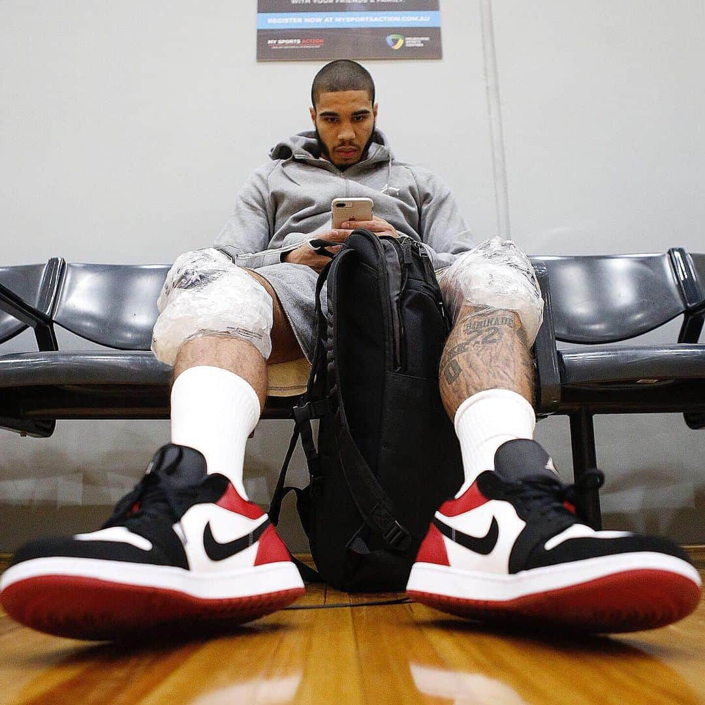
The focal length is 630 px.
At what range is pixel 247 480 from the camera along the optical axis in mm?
1611

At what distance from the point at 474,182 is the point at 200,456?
4.66 ft

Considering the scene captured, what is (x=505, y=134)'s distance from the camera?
1.81 metres

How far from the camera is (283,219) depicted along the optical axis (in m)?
1.34

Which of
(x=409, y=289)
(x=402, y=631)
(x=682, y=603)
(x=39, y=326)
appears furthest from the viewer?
(x=39, y=326)

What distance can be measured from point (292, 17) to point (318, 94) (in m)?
0.58

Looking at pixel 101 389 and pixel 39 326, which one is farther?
pixel 39 326

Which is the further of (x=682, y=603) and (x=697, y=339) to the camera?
(x=697, y=339)

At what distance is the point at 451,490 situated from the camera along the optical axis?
0.88 metres

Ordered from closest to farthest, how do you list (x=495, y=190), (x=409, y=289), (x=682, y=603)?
(x=682, y=603) < (x=409, y=289) < (x=495, y=190)

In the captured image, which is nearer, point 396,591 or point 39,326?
point 396,591

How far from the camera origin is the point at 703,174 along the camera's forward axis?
1.83 metres

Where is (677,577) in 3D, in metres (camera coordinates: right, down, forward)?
(0.22, 0.15, 0.42)

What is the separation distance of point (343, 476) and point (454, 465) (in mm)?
162

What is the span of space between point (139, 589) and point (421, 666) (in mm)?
203

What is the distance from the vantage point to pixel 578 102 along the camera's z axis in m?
1.84

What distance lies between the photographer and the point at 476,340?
2.44ft

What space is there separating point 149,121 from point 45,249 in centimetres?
47

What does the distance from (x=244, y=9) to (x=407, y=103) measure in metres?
0.56

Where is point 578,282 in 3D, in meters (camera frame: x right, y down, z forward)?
(0.53, -0.16, 1.48)

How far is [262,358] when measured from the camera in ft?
2.54

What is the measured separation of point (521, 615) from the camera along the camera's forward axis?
51 centimetres

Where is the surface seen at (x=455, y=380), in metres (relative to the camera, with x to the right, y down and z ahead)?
(0.12, 0.03, 0.74)
